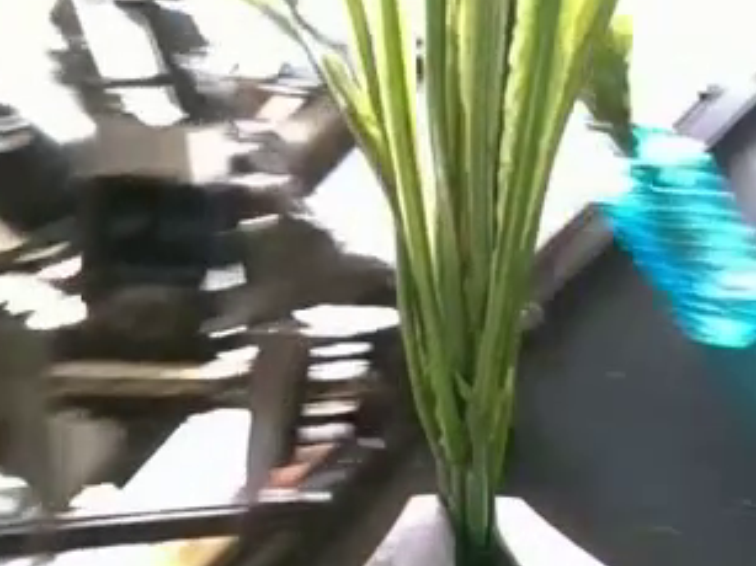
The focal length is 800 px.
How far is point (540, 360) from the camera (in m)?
0.596
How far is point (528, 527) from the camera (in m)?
0.093
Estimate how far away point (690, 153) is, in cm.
42.9
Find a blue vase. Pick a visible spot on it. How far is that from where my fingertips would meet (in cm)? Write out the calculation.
Where the fingertips would meet: at (489, 534), depth: about 10.9 cm
Blue vase: at (683, 230), depth: about 43.6 cm
Forward = object depth - fingertip depth = 43.6 - 10.9 = 32.7 cm
Right of the fingertips: about 13.8 cm
Down from the fingertips: about -11.0 cm
Straight-line distance = sqrt(forward^2 + right^2 + down^2) = sqrt(32.7^2 + 13.8^2 + (-11.0)^2) = 37.2 cm
